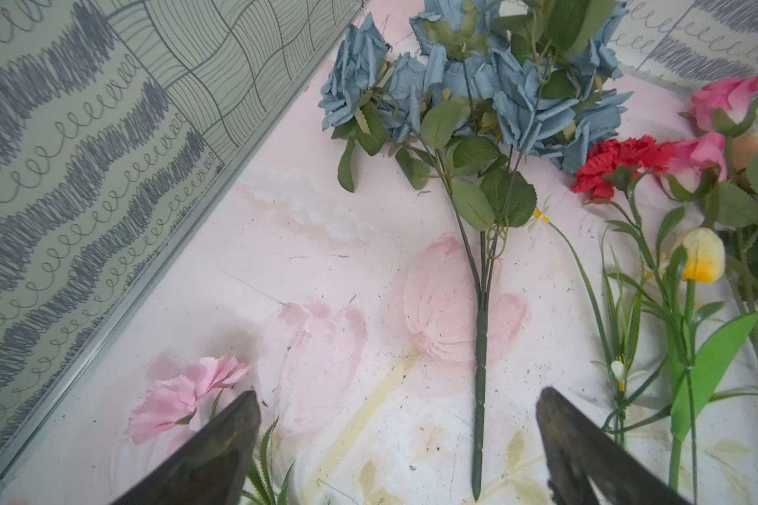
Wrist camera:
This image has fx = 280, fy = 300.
the red carnation @ (622,168) side-to-side offset from the gripper axis - 20.0 centimeters to the right
the red carnation @ (622,168) approach depth from the jaw tips - 19.1 centimeters
the red carnation @ (622,168) up/down from approach axis (gripper frame) - 3.2 centimeters up
